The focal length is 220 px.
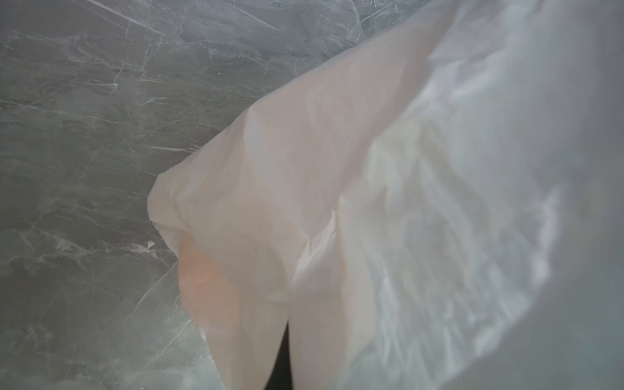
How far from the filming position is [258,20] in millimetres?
260

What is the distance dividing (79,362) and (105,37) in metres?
0.293

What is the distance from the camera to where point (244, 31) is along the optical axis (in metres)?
0.255

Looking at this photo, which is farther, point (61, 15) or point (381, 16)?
point (381, 16)

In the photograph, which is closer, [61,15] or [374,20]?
[61,15]

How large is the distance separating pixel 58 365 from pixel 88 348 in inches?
0.94

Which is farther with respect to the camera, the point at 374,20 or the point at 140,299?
the point at 374,20

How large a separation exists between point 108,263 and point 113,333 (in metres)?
0.062

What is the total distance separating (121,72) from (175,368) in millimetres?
284

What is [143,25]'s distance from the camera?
0.752 ft

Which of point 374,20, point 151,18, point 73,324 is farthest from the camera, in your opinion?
point 374,20

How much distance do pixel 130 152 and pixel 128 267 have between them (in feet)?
0.350

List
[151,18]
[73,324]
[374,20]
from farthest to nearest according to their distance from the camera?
[374,20], [151,18], [73,324]

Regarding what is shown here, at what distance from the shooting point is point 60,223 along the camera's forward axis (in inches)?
7.94

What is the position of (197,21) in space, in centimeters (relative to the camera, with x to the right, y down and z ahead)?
(-12.0, -17.7, 24.3)

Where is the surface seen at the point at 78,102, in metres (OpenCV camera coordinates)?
(-0.220, -0.080, 0.211)

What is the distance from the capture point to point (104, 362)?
203mm

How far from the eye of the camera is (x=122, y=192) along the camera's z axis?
0.215 metres

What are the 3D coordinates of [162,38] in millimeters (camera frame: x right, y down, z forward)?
(-153, -153, 233)

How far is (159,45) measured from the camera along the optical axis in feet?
0.761

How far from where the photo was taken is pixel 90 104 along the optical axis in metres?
0.213

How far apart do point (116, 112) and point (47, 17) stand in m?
0.103

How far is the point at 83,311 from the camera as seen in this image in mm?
202
